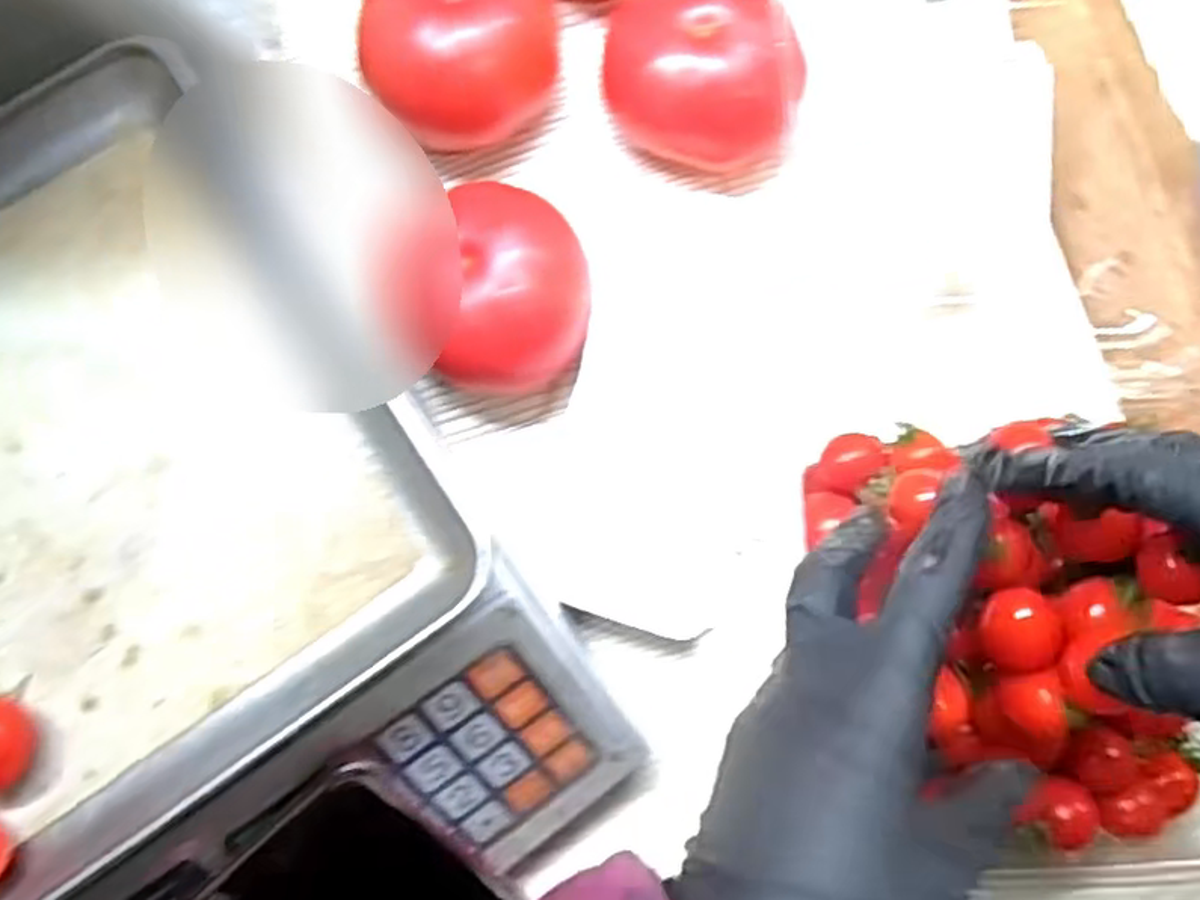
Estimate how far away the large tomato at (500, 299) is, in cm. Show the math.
Edges: (505, 183), (505, 394)
Physical span ≈ 8.6 cm
Span in pixels = 394 - 183 = 211 px
Focal length ≈ 940 px
Depth = focal length × physical span / span in pixels = 940 × 8.6 / 211 = 38.3 cm
